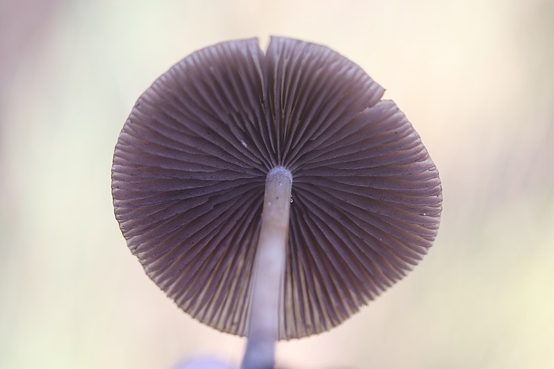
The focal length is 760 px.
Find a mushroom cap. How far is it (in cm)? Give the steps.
Location: (230, 162)
Endpoints: (117, 151), (438, 217)
Apparent size = √((438 − 117)² + (217 − 151)²) = 328 px
True size ≈ 3.4 cm
Depth = focal length × true size / apparent size = 760 × 3.4 / 328 = 7.9 cm
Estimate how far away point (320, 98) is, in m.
0.071
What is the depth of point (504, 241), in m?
0.103
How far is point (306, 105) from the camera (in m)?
0.073
